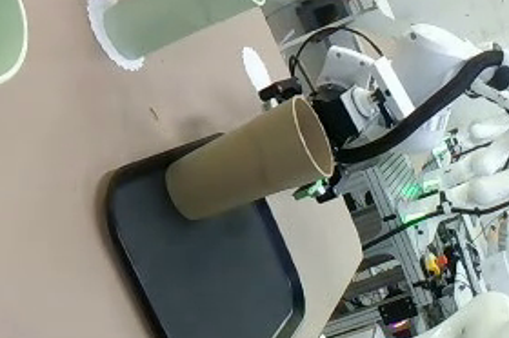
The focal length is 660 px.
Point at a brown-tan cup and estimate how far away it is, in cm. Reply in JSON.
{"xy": [279, 153], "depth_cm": 60.2}
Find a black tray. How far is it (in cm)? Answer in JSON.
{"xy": [219, 284], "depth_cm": 69.2}
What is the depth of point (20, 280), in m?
0.43
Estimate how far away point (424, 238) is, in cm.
275.6
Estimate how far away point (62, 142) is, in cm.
52.2
